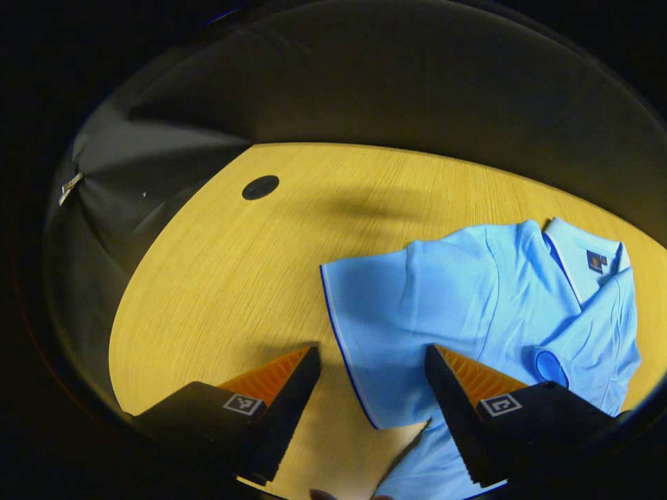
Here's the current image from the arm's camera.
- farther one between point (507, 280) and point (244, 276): Point (244, 276).
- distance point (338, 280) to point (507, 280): 14.3 centimeters.
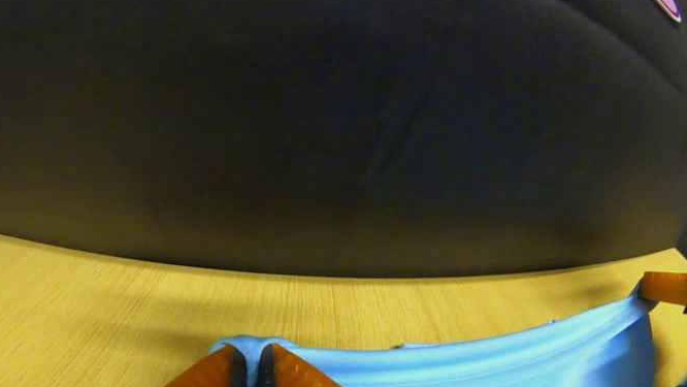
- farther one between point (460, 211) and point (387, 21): Point (460, 211).
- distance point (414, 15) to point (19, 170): 26.8 centimeters.
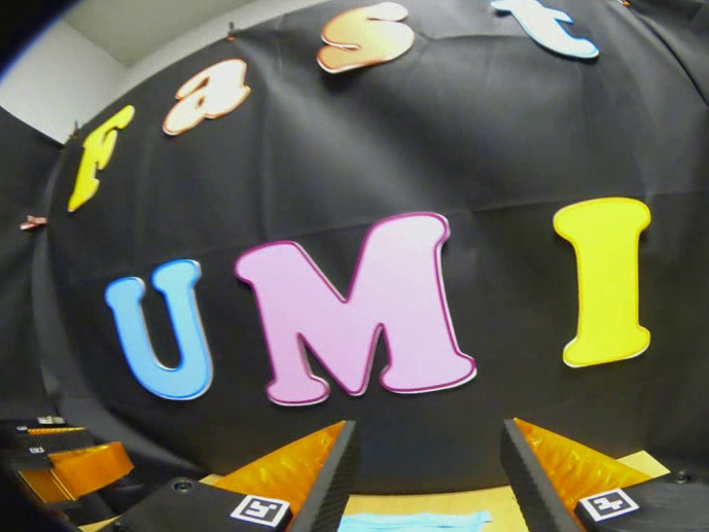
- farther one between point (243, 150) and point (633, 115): Point (243, 150).
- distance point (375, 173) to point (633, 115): 49.3 centimeters.
